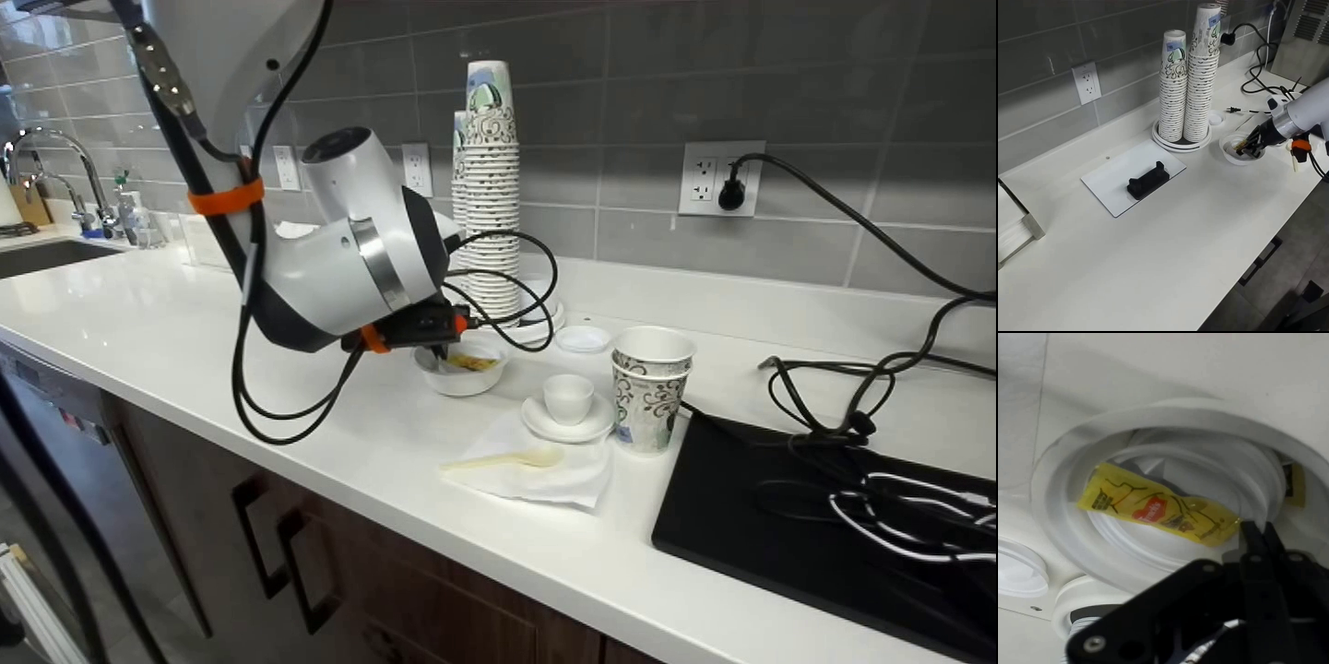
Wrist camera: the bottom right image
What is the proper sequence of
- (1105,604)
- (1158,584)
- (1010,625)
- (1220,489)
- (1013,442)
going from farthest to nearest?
(1010,625), (1105,604), (1013,442), (1220,489), (1158,584)

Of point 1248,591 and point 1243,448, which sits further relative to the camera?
point 1243,448

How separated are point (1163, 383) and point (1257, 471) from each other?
62 millimetres

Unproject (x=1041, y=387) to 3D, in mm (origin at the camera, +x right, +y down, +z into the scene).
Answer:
(-60, -56, 176)

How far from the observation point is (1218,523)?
0.574 feet

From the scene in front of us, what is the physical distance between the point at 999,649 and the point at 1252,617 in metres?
0.60

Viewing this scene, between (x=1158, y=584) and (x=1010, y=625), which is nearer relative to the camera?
(x=1158, y=584)

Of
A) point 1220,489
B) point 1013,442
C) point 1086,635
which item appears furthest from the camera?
point 1013,442

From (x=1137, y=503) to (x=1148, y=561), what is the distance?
0.06 m

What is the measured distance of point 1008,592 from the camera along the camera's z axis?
1.229 feet

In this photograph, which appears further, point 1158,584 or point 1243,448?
point 1243,448

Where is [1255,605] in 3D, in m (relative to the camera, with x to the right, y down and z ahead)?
(0.026, 0.030, 0.091)

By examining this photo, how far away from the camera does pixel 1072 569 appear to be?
324 mm

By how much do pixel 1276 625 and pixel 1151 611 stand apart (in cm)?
3.6

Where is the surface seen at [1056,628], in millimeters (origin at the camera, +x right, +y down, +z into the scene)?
(-110, 134, 360)

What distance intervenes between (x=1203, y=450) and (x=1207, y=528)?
0.136 ft

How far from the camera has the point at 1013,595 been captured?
37.8 centimetres

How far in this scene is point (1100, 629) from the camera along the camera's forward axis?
9.3 cm

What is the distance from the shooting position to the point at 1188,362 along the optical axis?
14.9 cm

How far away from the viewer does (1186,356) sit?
147 millimetres

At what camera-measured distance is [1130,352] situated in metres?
0.15

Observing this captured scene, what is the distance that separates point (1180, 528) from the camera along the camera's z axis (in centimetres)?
17.6
